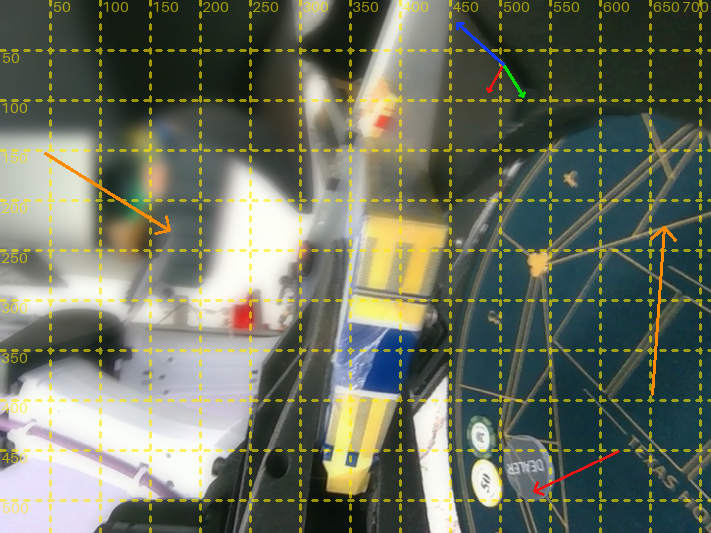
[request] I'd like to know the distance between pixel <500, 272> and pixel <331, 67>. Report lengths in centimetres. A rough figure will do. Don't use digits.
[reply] eighty-three centimetres
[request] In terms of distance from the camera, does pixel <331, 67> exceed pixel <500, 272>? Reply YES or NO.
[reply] YES
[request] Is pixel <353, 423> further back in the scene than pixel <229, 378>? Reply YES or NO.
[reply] NO
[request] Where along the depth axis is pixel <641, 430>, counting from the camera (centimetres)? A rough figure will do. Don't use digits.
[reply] twenty-eight centimetres
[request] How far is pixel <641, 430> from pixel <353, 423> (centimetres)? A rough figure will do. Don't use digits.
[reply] twenty-five centimetres
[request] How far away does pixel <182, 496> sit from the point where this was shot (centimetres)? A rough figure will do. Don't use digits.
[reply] thirty centimetres
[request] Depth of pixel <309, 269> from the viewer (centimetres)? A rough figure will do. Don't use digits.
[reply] one hundred one centimetres
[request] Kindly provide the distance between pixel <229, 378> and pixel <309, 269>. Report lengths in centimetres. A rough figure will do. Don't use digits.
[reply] fifty-seven centimetres
